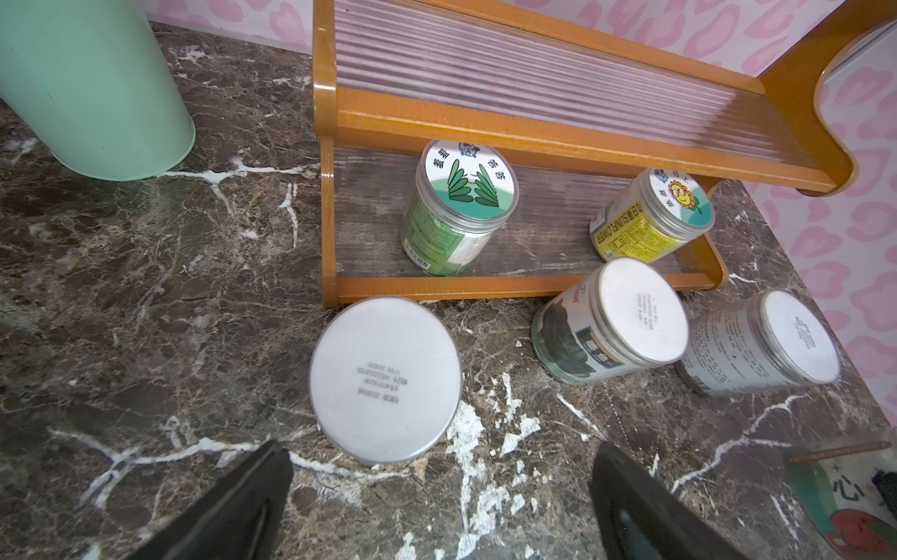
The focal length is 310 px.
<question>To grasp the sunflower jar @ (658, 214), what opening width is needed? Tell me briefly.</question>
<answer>7.9 centimetres or so.</answer>
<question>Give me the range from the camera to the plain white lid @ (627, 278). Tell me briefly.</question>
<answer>25.5 centimetres or so.</answer>
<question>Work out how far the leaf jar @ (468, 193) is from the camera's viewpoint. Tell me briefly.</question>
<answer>The camera is 23.7 centimetres from the leaf jar @ (468, 193).</answer>
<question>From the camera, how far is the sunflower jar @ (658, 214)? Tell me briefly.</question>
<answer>About 30.7 centimetres from the camera.</answer>
